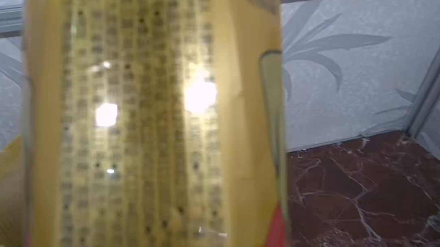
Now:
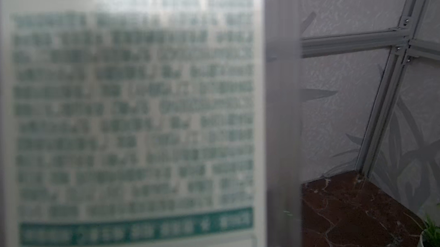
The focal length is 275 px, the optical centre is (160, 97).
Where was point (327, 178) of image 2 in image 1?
[365, 138]
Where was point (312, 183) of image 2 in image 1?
[346, 143]
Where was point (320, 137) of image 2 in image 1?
[362, 92]
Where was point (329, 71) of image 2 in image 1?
[384, 12]
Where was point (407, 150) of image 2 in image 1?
out of view
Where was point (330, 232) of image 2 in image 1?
[362, 197]
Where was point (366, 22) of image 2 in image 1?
out of view
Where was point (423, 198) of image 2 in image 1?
out of view
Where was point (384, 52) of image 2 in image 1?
out of view
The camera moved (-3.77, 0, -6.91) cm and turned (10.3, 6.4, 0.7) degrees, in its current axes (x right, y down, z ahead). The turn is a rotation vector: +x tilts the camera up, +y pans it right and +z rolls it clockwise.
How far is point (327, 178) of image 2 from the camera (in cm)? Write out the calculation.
In image 1: (365, 138)
Lens distortion: small, but non-square pixels can throw off triangulation
Estimated depth: about 79.3 cm
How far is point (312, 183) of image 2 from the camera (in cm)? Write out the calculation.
In image 1: (346, 143)
Lens distortion: small, but non-square pixels can throw off triangulation
Estimated depth: about 78.1 cm
